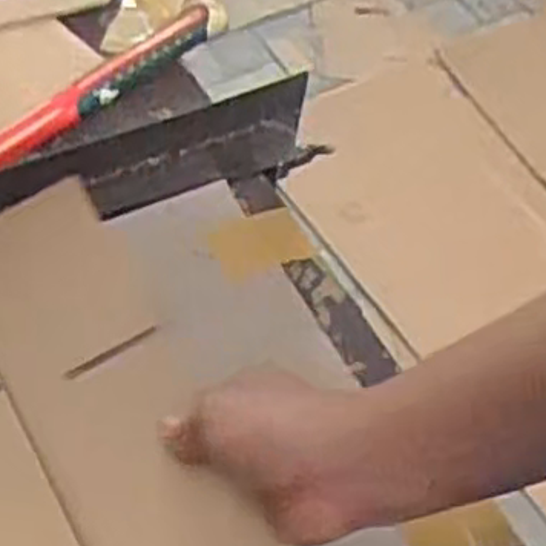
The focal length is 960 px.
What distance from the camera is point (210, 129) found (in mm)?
669

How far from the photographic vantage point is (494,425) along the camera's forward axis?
1.479ft

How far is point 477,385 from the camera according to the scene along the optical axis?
453 mm

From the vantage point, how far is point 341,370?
64.9 centimetres

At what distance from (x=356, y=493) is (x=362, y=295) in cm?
136.6

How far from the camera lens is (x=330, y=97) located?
83.73 inches

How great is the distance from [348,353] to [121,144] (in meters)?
0.205

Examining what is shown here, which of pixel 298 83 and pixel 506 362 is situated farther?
pixel 298 83

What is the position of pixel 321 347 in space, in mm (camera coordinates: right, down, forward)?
(32, 51, 657)

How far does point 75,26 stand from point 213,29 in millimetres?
113

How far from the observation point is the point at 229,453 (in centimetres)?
47.1

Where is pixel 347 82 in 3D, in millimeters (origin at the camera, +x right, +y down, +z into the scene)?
(153, -402, 2170)

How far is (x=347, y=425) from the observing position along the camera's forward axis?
456 mm

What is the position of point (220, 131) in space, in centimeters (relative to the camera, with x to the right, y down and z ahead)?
(-3.7, -9.6, 67.5)

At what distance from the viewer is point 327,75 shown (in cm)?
215.4

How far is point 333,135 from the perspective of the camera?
6.693 feet

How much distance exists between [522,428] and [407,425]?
0.168ft

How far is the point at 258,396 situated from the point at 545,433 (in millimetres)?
134

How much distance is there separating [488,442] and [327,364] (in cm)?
20.9
